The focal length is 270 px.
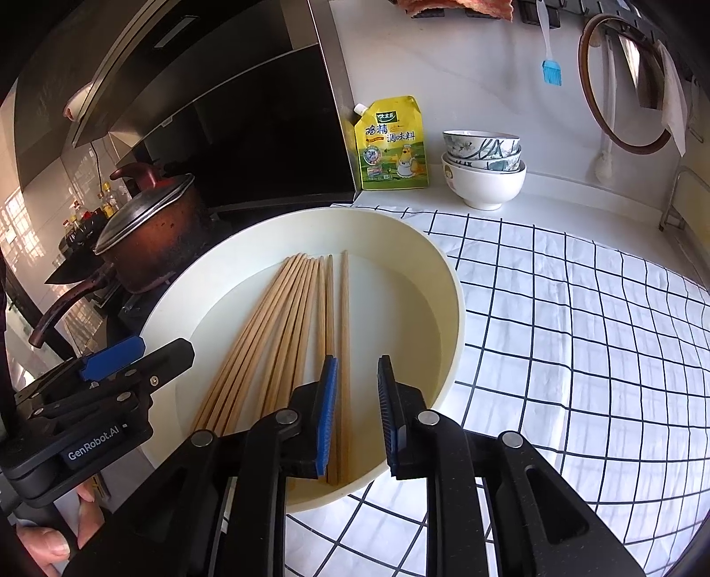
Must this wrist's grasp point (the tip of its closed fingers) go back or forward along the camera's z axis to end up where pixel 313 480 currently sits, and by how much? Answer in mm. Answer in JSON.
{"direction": "forward", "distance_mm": 23}

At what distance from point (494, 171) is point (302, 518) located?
16.87 inches

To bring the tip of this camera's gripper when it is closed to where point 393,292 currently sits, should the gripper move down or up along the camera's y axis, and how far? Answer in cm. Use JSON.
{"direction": "up", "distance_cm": 4.6}

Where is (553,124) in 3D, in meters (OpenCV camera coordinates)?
(0.332, -0.301, 0.294)

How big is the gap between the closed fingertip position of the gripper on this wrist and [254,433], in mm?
69

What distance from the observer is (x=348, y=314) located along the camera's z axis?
0.248 meters

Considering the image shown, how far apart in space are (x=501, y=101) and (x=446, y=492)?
0.507 metres

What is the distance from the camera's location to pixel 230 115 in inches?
15.73

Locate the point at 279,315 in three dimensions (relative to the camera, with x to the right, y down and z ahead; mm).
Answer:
(-76, 13, 262)

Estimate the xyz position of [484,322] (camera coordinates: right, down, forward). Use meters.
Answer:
(0.123, 0.018, 0.241)

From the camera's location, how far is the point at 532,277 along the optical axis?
0.265 m

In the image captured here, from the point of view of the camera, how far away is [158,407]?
0.608 feet

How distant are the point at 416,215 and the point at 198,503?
0.387 m

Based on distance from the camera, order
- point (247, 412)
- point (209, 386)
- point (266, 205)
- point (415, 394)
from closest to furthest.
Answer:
point (415, 394) < point (247, 412) < point (209, 386) < point (266, 205)

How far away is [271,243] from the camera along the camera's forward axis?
307 mm

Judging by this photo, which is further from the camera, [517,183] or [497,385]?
[517,183]

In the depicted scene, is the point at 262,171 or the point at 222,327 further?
the point at 262,171

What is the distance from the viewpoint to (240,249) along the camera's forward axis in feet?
0.973

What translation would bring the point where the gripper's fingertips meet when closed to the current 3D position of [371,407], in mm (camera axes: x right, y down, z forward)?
(9, 38, 57)

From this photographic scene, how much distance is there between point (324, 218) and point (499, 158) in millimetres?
244

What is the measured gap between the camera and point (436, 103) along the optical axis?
1.175 feet

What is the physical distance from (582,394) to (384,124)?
489mm

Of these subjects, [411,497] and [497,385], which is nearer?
[411,497]

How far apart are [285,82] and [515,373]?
1.681 ft

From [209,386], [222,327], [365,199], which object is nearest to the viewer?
[209,386]

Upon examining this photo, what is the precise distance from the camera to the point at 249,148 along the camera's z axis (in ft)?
1.477

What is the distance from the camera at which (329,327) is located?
238 mm
